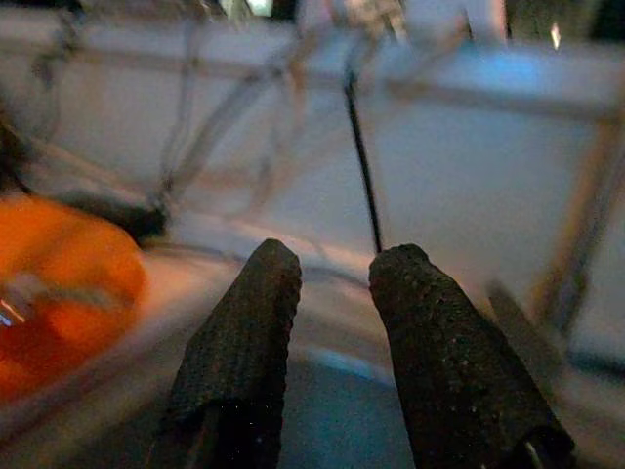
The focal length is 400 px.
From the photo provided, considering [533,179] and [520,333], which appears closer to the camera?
[520,333]

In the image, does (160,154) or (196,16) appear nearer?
(196,16)

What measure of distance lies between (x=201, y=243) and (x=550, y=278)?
34.0 centimetres

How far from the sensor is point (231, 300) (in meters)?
0.08

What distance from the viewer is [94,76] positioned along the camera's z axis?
46.3 cm

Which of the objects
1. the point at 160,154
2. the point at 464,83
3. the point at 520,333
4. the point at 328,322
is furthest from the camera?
the point at 160,154

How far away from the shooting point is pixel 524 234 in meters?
0.30

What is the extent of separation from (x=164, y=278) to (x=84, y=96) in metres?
0.27

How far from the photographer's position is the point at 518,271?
31.1 centimetres

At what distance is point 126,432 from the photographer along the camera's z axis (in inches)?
8.98

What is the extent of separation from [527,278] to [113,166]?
470 millimetres

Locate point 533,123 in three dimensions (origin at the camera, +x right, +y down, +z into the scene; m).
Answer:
(0.165, -0.077, 0.283)

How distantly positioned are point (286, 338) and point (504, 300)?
0.22 metres

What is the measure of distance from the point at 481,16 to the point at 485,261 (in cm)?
18.4

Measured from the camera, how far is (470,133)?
30.1 cm

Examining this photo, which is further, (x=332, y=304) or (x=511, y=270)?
(x=332, y=304)

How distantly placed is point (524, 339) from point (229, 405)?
0.25 meters

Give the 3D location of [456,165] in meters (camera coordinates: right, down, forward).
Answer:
(0.118, -0.051, 0.311)

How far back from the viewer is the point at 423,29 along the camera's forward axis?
0.926 feet

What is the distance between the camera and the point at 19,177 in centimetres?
54.9

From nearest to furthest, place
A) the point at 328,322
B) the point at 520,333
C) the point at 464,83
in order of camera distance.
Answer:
the point at 520,333 < the point at 464,83 < the point at 328,322

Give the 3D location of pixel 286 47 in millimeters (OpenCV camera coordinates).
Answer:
(-20, -158, 338)

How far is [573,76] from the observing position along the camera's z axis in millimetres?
259
